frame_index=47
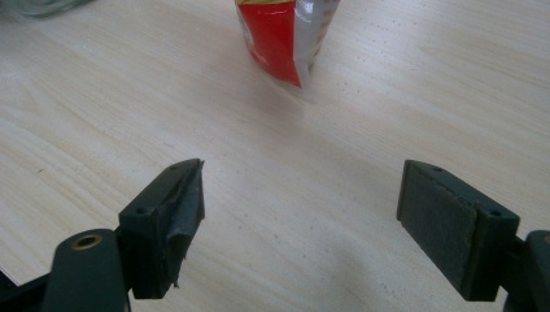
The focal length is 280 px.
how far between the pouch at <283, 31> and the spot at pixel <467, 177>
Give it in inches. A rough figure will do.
5in
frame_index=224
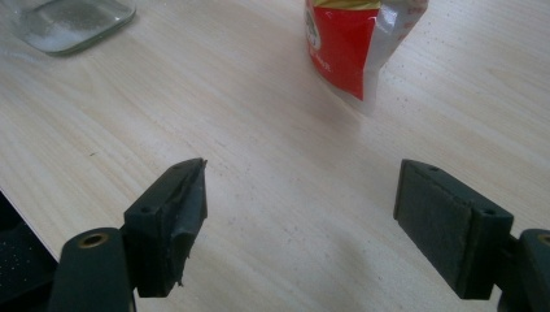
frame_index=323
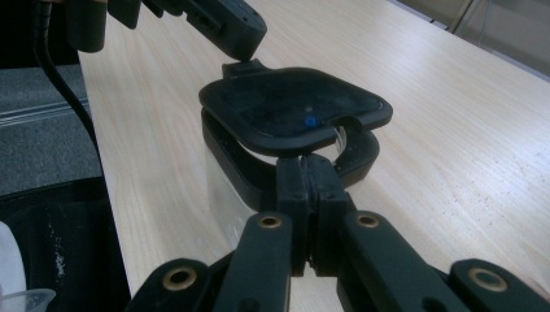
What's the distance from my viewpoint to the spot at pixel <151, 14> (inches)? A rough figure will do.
15in
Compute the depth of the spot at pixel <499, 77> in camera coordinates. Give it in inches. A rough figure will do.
16in
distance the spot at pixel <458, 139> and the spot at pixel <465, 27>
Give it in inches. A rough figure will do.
57in
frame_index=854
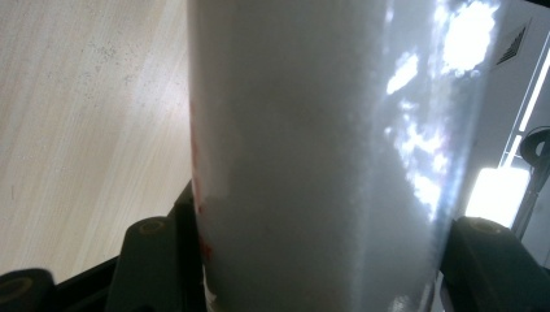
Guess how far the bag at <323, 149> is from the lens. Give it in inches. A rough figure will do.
2in
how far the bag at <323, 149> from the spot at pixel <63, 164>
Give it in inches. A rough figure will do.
7in
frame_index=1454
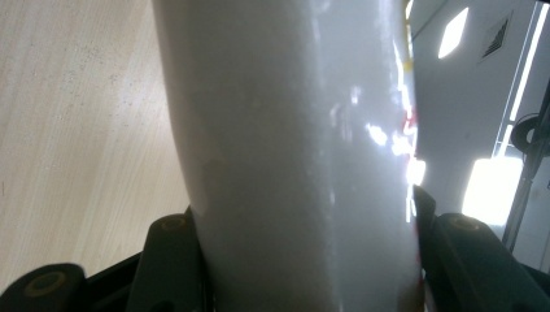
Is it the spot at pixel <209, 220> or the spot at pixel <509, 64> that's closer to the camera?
the spot at pixel <209, 220>
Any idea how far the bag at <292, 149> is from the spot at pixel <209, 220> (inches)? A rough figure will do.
1in
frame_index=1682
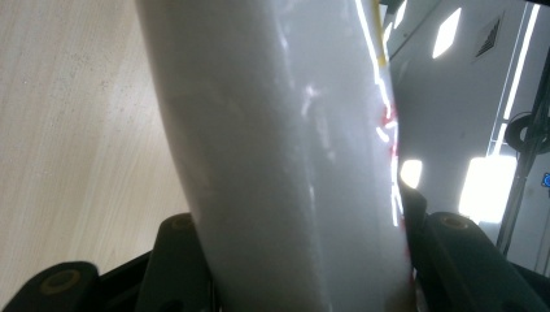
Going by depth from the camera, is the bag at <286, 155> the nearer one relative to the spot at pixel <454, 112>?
yes
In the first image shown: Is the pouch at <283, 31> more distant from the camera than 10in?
no
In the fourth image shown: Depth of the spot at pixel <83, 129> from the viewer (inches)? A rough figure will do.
7in
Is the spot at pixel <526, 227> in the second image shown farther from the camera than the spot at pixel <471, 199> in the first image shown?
yes
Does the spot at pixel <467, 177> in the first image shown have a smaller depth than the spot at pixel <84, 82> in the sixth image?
yes
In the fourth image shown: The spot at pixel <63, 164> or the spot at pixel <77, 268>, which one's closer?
the spot at pixel <63, 164>
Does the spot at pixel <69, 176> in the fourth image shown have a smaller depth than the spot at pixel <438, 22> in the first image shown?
yes
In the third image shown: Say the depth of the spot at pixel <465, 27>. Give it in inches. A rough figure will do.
54in
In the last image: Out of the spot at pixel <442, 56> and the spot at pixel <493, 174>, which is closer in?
the spot at pixel <493, 174>
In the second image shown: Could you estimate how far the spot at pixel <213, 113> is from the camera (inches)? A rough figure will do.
7in
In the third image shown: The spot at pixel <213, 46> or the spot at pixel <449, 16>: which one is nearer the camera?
the spot at pixel <213, 46>
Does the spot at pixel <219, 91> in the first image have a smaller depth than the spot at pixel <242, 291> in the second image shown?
no
